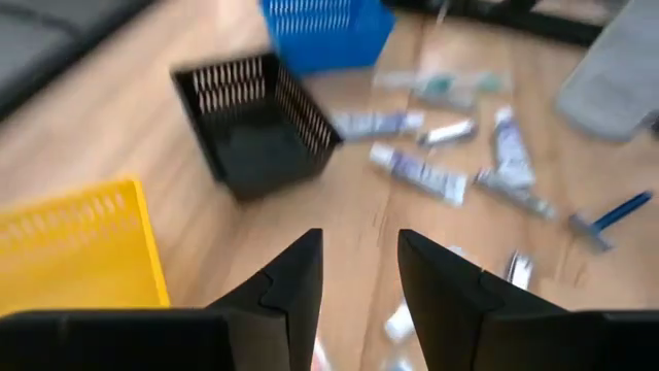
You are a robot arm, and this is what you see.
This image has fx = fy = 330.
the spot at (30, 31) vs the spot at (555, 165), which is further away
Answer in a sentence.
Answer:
Comparing how far the spot at (30, 31) and the spot at (555, 165) are from the camera, the farther is the spot at (30, 31).
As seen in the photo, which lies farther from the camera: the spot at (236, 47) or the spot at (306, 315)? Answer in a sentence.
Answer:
Comparing the spot at (306, 315) and the spot at (236, 47), the more distant object is the spot at (236, 47).
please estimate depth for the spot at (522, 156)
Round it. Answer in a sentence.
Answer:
The camera sees the spot at (522, 156) at a depth of 0.35 metres.
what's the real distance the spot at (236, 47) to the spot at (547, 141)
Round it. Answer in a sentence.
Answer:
Between the spot at (236, 47) and the spot at (547, 141), the distance is 0.41 metres.
